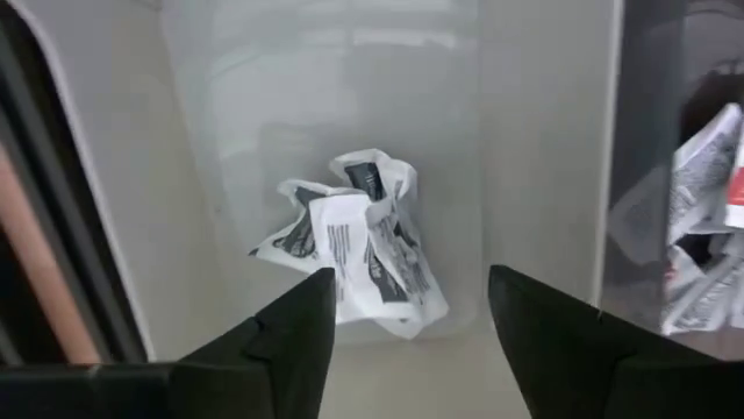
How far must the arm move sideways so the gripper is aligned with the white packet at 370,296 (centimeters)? left: 1.2cm
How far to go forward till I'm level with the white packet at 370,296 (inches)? ~1.1in
